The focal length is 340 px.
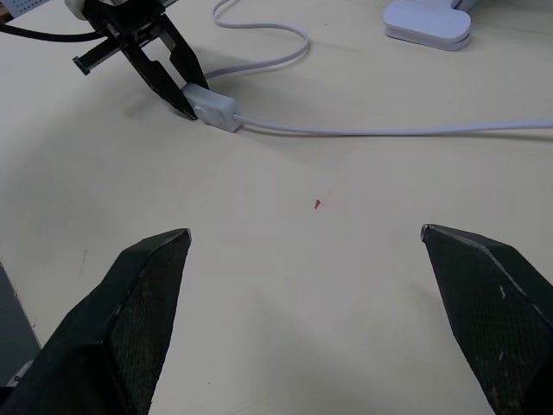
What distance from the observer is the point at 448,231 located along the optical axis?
0.303 feet

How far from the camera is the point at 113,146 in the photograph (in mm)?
289

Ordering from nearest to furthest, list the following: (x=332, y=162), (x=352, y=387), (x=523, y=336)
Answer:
(x=523, y=336) < (x=352, y=387) < (x=332, y=162)

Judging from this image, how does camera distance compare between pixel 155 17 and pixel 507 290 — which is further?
pixel 155 17

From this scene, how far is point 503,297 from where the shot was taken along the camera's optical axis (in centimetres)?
6.7

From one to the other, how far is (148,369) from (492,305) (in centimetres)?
7.2

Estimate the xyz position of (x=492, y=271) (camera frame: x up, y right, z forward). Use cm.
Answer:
(-1.3, 4.6, 7.0)

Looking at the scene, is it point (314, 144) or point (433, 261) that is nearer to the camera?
point (433, 261)

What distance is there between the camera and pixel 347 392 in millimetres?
127

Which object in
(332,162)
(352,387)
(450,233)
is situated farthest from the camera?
(332,162)

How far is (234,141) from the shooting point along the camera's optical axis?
0.26 metres

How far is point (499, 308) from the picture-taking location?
6.8 centimetres

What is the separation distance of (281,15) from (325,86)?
141 millimetres

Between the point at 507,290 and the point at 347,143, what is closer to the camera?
the point at 507,290

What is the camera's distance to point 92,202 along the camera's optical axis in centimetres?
25.5

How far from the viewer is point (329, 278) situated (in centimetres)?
17.1

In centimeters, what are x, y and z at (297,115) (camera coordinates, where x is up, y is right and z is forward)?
(7.1, 2.0, 26.5)

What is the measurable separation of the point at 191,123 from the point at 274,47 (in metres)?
0.12

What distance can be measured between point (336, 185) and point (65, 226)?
196 mm

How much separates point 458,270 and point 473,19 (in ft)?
1.01

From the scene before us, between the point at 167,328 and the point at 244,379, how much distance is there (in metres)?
0.07

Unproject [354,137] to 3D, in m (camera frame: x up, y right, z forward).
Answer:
(0.048, 0.057, 0.237)

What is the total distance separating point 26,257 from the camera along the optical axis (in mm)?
238
